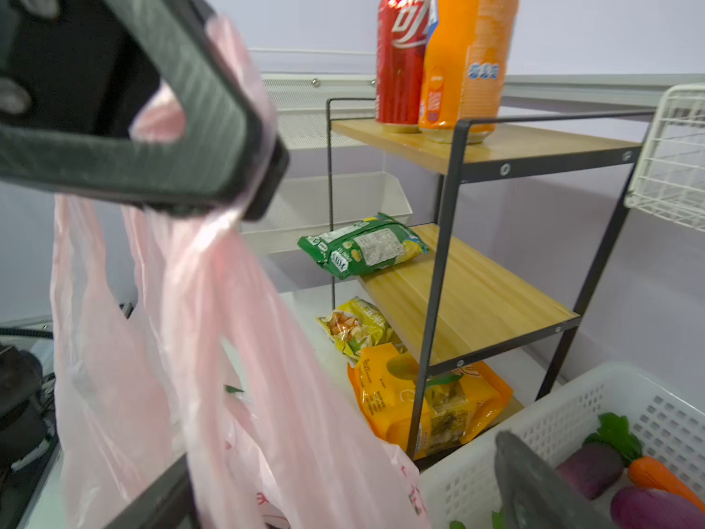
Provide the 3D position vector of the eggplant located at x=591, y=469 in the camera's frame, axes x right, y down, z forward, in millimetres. (260, 202, 342)
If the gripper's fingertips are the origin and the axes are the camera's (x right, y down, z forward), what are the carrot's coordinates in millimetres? (325, 157, 248)
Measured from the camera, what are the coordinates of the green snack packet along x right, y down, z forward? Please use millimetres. (27, -35, 431)
